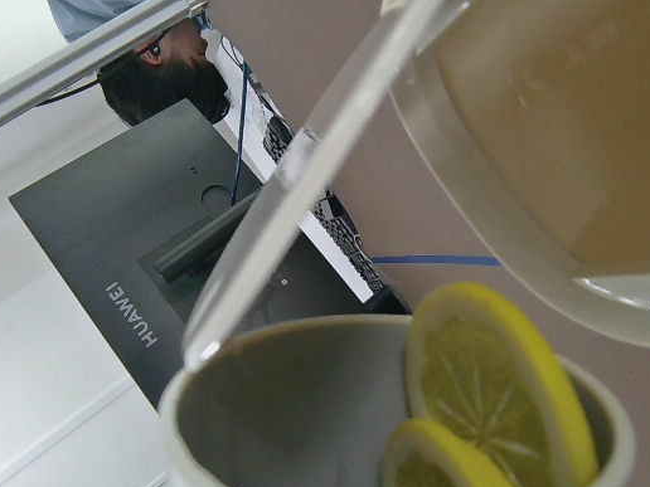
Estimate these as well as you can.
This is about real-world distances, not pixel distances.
Q: How far would I have to move to get from pixel (289,110) to pixel (459,67) in a straight line? Reply in plain English.
A: The segment joining pixel (289,110) and pixel (459,67) has a length of 51.8 cm.
Q: Tell me how far into the scene pixel (289,110) sits, measured from the camera. Reply in plain English.
A: Seen from the camera, pixel (289,110) lies at a depth of 69.5 cm.
Q: Judging from the image, how far is pixel (412,349) from pixel (411,62)? Reply in plain English.
A: Pixel (411,62) lies at a distance from pixel (412,349) of about 9.6 cm.
Q: distance from camera to pixel (430,420)? Reply in plain English.
A: The estimated depth of pixel (430,420) from the camera is 13.5 cm.
